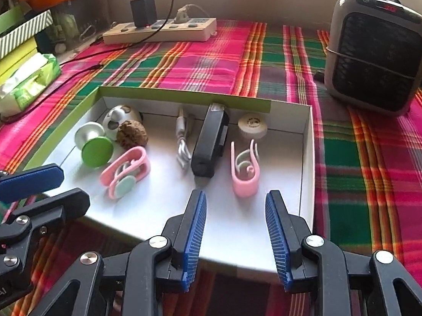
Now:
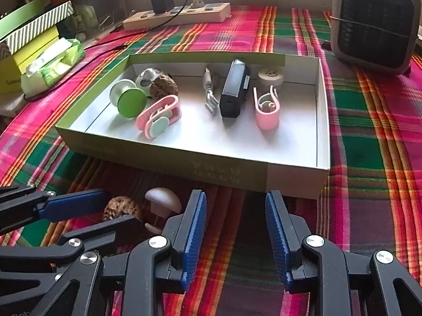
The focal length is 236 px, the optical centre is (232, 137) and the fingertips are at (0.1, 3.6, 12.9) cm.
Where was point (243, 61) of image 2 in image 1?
[222, 105]
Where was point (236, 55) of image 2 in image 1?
[214, 97]
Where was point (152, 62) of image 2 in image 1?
[123, 96]
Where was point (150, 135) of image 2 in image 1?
[114, 195]
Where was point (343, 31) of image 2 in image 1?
[340, 67]
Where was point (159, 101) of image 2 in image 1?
[126, 153]
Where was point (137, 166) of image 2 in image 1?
[102, 232]
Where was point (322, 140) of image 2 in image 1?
[306, 208]
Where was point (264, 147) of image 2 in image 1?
[240, 218]
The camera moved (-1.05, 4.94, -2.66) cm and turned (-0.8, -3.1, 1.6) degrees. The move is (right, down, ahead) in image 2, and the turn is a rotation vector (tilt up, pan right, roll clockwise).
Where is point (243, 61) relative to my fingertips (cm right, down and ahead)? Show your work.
Same point in image 1: (222, 105)
Lens distortion: too large to triangulate
Depth ≈ 24.3 cm
Right of the camera ≈ 1.2 cm
Down from the camera ≈ -8.2 cm
Offset = (right, down, depth) - fingertips = (1.2, -8.2, 24.3) - (0.1, 3.6, 12.9) = (1.1, -11.8, 11.4) cm
Between the fingers? no
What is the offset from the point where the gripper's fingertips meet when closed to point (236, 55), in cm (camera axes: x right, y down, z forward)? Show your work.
Same point in image 1: (214, 97)
Lens distortion: too large to triangulate
Depth ≈ 24.6 cm
Right of the camera ≈ 0.4 cm
Down from the camera ≈ -8.9 cm
Offset = (right, down, depth) - fingertips = (0.4, -8.9, 24.6) - (0.1, 3.6, 12.9) = (0.3, -12.5, 11.7) cm
Between the fingers? no
